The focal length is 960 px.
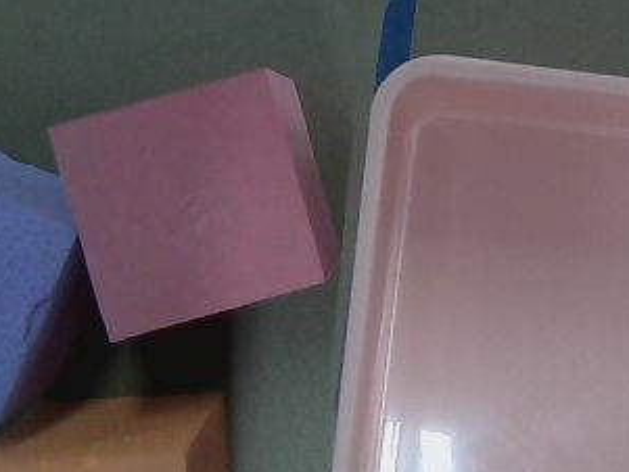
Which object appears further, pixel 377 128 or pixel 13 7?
pixel 13 7

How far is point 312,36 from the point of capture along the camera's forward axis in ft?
1.009

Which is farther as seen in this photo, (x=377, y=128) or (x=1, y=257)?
(x=1, y=257)

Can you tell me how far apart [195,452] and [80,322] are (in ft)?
0.185

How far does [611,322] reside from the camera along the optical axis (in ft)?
1.014

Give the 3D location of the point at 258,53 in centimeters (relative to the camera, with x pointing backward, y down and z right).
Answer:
(-30.9, -5.8, -1.8)

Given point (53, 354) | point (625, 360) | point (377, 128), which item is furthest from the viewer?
point (625, 360)

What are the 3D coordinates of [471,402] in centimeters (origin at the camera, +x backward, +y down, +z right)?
(-31.6, 5.5, 5.2)

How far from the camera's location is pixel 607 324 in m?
0.309

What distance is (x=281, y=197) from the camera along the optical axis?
25.1 cm

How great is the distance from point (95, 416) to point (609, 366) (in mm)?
163

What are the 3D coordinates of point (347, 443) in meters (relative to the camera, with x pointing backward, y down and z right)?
(-0.222, 0.047, 0.008)

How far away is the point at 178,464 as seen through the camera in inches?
10.53

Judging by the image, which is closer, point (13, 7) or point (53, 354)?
point (53, 354)

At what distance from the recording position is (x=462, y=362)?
1.034 ft

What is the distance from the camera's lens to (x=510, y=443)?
0.317 m

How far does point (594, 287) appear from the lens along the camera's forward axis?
12.13 inches

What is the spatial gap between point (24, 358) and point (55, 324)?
0.014 metres

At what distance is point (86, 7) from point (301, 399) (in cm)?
14.2

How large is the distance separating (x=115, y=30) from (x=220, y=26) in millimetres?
33

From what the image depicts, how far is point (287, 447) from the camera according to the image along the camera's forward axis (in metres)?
0.324

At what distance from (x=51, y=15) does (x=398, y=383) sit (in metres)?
0.160

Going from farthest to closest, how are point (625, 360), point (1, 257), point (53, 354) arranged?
point (625, 360)
point (53, 354)
point (1, 257)
